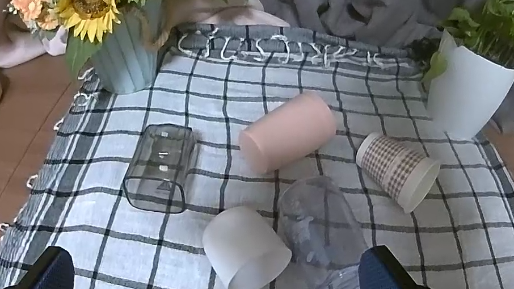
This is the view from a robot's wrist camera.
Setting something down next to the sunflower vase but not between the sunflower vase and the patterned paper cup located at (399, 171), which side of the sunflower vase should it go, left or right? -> left
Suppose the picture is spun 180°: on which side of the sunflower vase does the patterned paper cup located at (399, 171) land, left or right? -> left
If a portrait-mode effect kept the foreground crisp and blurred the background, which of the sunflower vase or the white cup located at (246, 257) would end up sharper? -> the white cup
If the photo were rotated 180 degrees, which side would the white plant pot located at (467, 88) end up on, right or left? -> left
